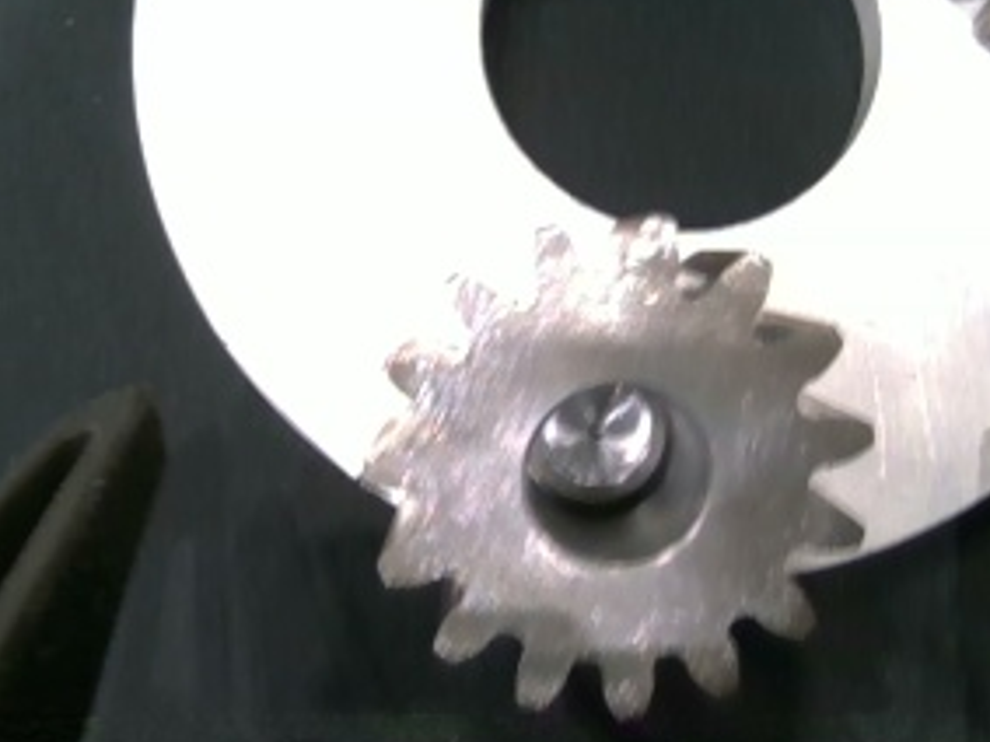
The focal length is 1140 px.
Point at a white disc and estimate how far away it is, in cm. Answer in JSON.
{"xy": [981, 243], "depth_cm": 13.9}
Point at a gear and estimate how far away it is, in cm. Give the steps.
Location: (624, 554)
Edge pixels: (395, 510), (863, 423)
Size in pixels = sqrt((863 - 395)^2 + (510 - 423)^2) = 476 px
Actual size ≈ 4.3 cm
Depth = focal length * actual size / size in pixels = 1140 * 4.3 / 476 = 10.3 cm
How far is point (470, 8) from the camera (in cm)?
14.1
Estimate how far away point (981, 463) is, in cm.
13.9
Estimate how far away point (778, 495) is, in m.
0.102
